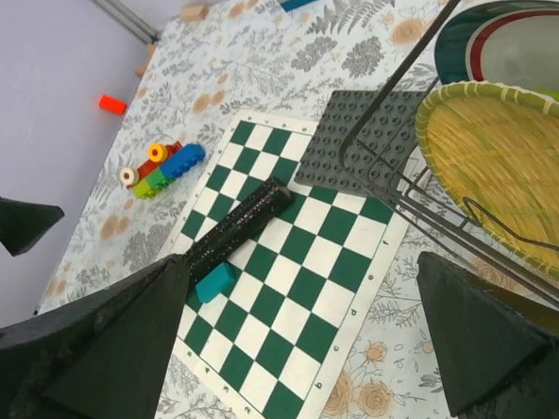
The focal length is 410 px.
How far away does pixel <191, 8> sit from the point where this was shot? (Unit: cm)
roughly 84.8 cm
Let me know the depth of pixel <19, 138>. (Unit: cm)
roughly 80.1 cm
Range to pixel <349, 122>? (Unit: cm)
roughly 46.8 cm
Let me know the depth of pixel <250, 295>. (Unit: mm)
roughly 469 mm
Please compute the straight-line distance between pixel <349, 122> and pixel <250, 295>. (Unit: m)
roughly 0.230 m
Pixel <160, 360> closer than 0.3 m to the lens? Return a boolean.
true
